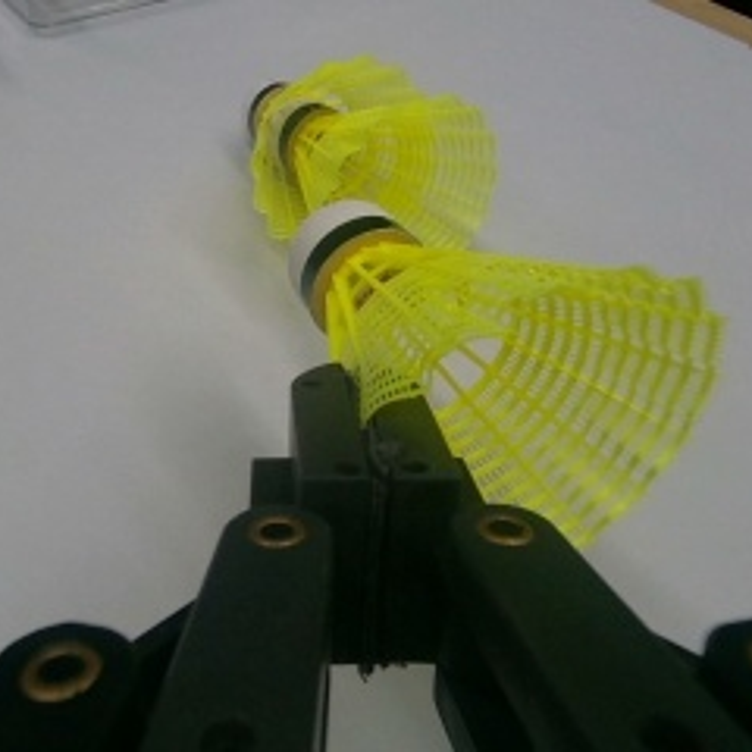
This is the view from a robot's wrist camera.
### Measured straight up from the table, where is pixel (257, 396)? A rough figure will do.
Approximately 0 millimetres.

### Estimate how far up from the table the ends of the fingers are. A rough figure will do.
Approximately 66 millimetres.

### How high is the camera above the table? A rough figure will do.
Approximately 156 millimetres.

